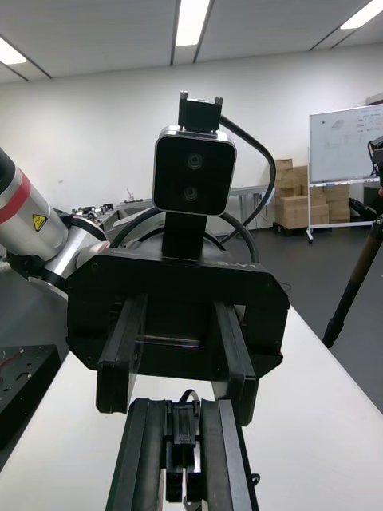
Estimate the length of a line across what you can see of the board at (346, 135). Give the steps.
True size ≈ 83.8 cm
Endpoints: (346, 110), (346, 179)
Size in pixels = 179 − 110 = 69 px
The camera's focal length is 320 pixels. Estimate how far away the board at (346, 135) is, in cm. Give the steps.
Distance = focal length × true size ÷ size in pixels = 320 × 83.8 ÷ 69 = 388.6 cm
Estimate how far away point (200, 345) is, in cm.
16.4
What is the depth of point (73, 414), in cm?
68.6
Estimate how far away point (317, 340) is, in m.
0.852
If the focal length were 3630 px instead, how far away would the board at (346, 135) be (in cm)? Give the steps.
Distance = focal length × true size ÷ size in pixels = 3630 × 83.8 ÷ 69 = 4408.6 cm
